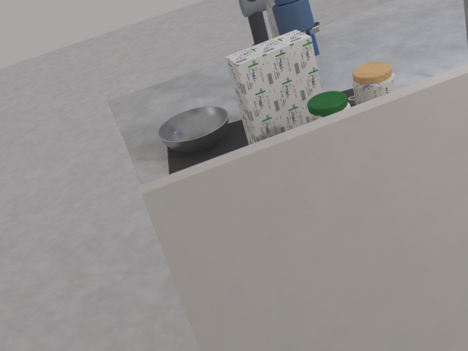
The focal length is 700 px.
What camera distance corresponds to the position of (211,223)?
753mm

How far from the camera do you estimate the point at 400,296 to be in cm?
87.7

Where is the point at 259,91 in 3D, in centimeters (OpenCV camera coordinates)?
(4.8, -15.7, 129.7)

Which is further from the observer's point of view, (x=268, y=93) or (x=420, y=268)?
(x=268, y=93)

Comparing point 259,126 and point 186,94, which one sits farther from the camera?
point 186,94

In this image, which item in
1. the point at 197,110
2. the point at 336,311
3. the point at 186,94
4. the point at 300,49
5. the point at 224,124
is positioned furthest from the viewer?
the point at 186,94

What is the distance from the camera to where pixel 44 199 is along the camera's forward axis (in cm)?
337.0

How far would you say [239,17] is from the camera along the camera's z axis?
5.135m

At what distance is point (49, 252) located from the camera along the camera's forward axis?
9.632 ft

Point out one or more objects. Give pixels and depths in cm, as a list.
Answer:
- box [274,84]: 130.3 cm

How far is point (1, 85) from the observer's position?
5.172 meters

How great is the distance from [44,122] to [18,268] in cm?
159.2

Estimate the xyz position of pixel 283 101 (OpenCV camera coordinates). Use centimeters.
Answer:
(9.4, -14.1, 132.3)

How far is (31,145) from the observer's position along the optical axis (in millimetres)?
4021

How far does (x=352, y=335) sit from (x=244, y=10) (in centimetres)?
110.6

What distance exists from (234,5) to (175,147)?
165.42 inches

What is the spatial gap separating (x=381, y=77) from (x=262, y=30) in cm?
58.6

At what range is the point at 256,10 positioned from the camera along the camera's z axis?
1.790 m
